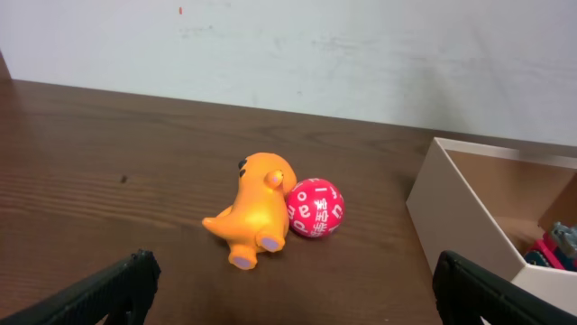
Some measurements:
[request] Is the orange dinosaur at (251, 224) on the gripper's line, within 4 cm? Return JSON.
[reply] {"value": false}
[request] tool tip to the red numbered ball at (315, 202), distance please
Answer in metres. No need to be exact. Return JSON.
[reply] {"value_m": 0.20}
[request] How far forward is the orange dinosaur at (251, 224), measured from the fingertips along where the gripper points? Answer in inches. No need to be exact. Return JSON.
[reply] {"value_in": 5}
